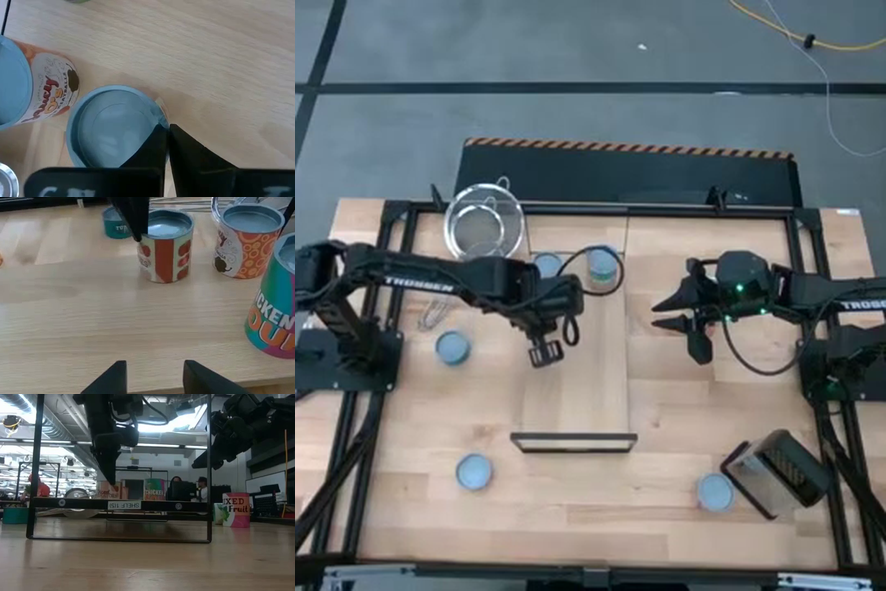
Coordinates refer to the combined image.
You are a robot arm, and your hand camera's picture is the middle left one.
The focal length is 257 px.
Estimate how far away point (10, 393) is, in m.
0.221
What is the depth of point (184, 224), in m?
0.279
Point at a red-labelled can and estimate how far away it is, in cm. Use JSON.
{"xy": [167, 246], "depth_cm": 26.1}
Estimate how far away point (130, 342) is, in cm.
24.9
